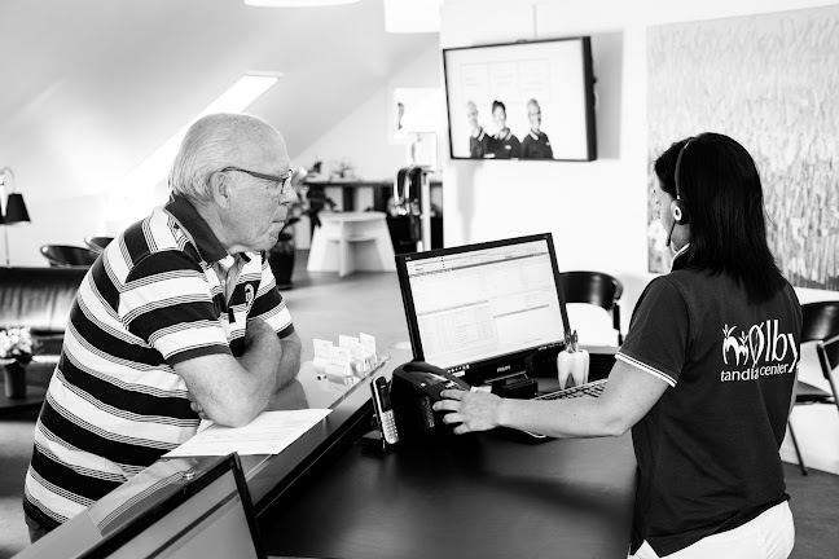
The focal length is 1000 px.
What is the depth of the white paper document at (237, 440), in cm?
201.4
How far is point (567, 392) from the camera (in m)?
2.713
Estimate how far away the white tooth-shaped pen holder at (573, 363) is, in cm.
283.4
